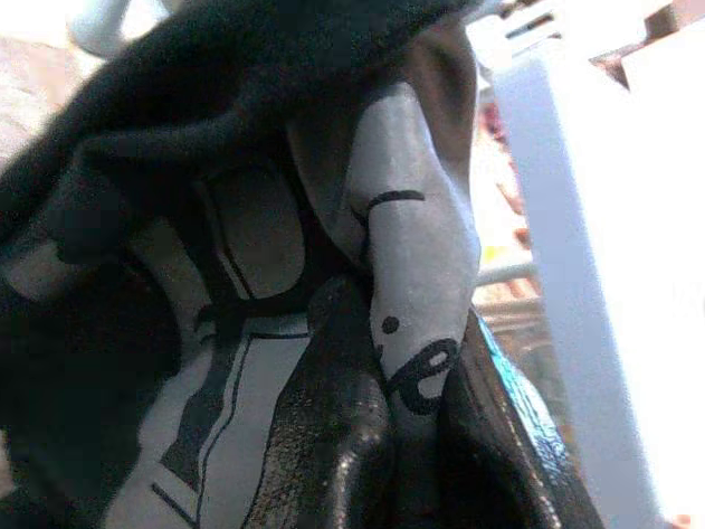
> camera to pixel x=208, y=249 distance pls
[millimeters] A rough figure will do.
129 millimeters
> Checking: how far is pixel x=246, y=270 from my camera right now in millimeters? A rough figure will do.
126 millimeters
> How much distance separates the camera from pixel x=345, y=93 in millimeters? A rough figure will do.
74 millimeters
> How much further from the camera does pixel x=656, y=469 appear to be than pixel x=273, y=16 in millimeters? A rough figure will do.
169 millimeters
